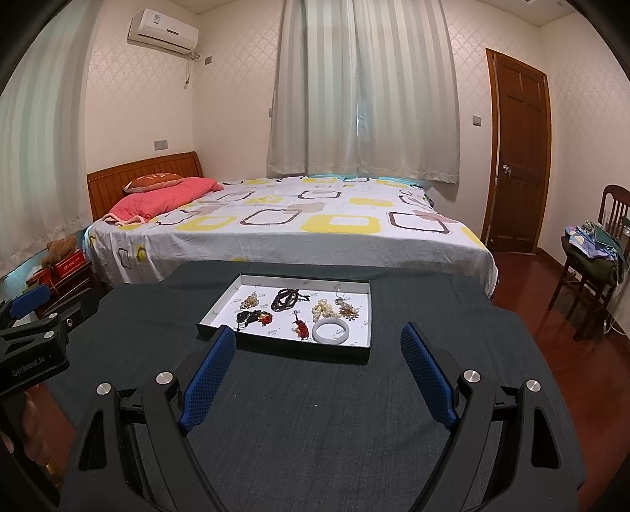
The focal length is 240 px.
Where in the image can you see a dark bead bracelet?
(287,298)

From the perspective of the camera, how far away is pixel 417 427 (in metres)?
0.25

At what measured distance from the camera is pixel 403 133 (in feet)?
5.42

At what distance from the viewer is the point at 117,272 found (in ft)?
3.14

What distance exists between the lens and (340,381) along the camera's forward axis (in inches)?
13.50

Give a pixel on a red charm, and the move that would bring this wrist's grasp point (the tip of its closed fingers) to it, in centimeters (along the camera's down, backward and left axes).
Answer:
[301,327], offset (8.6, -32.5, 3.4)

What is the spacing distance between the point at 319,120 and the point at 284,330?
72.18 inches

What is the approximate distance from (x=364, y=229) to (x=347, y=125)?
1406mm

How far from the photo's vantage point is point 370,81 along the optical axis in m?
1.50

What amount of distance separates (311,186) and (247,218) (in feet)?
2.60

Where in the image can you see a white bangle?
(331,332)

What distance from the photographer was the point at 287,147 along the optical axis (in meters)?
1.91

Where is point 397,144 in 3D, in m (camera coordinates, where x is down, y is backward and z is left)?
(-0.962, -1.702, -0.642)

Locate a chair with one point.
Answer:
(605,283)

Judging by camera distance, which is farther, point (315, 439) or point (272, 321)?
point (272, 321)

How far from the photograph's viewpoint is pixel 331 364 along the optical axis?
374mm

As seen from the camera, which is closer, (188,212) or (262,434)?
(262,434)

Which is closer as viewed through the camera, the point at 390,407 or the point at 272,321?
the point at 390,407

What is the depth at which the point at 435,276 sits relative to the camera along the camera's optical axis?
0.63 metres

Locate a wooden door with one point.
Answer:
[516, 157]

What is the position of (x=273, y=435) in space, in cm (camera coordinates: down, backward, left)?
(22.9, -25.9, 6.0)

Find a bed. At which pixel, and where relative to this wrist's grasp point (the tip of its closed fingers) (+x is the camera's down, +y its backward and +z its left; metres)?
[275, 228], offset (-0.154, -0.663, 0.144)

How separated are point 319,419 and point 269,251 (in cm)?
56.4
